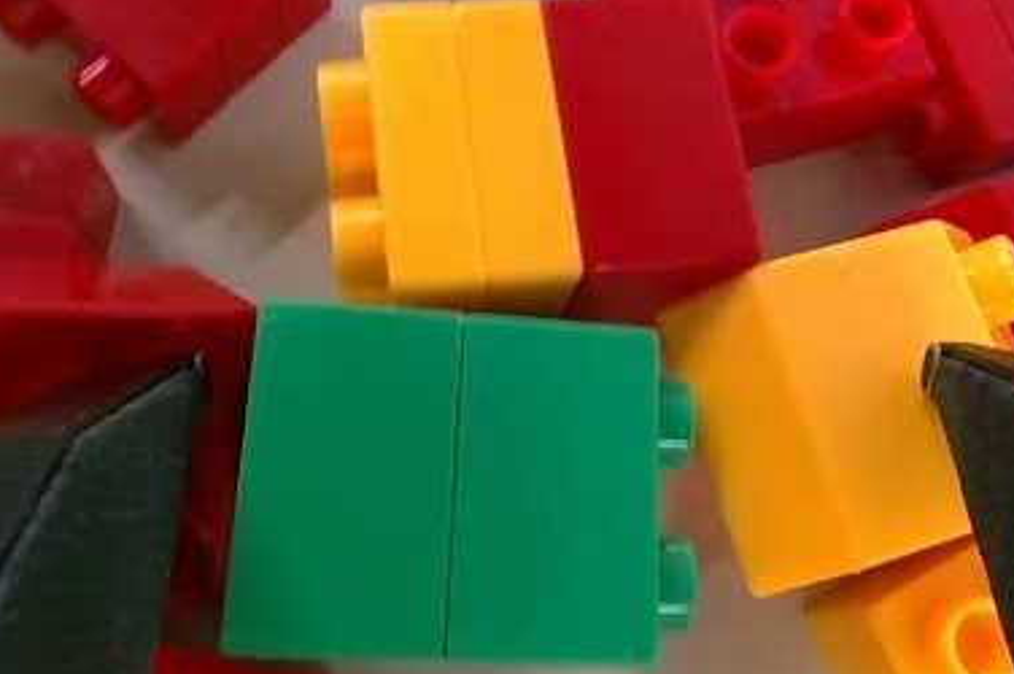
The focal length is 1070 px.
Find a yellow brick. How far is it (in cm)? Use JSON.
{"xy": [821, 438], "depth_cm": 10.3}
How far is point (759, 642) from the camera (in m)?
0.119
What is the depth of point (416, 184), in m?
0.105
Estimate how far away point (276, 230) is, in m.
0.127
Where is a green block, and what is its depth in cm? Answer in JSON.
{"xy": [341, 540], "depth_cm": 9.2}
